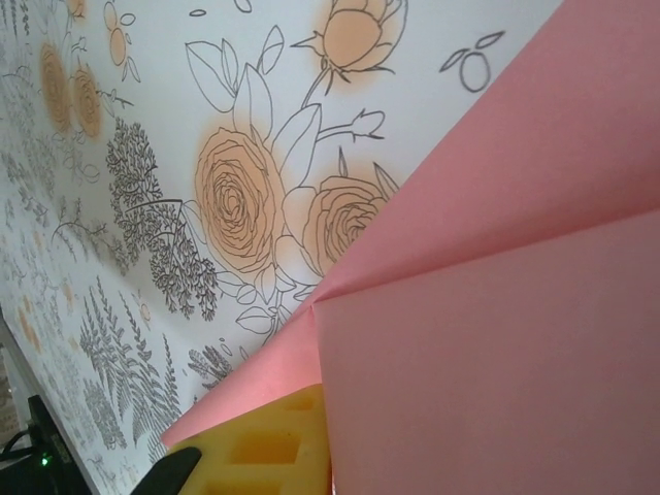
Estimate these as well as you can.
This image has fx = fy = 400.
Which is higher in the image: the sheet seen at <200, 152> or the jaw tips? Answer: In the image, the sheet seen at <200, 152> appears higher than the jaw tips.
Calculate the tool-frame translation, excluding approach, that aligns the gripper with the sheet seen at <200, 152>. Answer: In gripper coordinates, pointing the fingers straight at the sheet seen at <200, 152> calls for a shift of 39 millimeters left and 48 millimeters up.
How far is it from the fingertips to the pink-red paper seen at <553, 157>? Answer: The fingertips are 68 millimeters from the pink-red paper seen at <553, 157>.
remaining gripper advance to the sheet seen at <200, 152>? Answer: Roughly 46 millimeters ahead of the tips.
